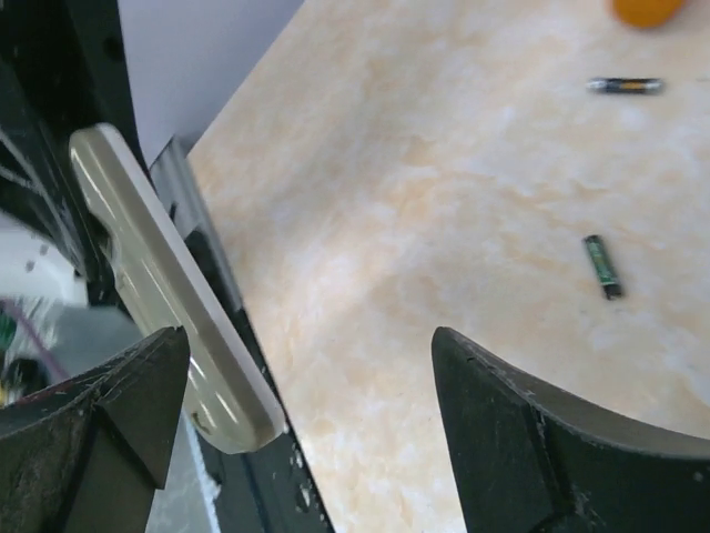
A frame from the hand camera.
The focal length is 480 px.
[request] How far is point (259, 275) from where the picture was taken, in cm? Return JSON.
[reply] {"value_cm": 51.9}
[request] Distance of point (233, 408) from camera < 30 centimeters? Return JSON.
[reply] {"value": true}
[request] How far away from the viewer does point (162, 249) sit, in cm? Return JSON.
[reply] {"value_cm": 16.0}
[request] Depth check: which is nearer the camera, point (543, 453) or point (280, 122)? Return JSON.
[reply] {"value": "point (543, 453)"}
